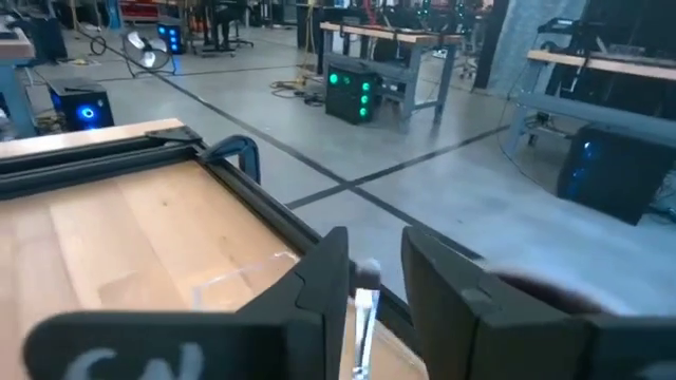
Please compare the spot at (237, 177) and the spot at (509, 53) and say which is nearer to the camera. the spot at (237, 177)
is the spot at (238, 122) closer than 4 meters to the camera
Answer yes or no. yes
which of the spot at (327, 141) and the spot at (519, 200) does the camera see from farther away the spot at (327, 141)
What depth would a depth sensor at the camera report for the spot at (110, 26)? 4.66 meters
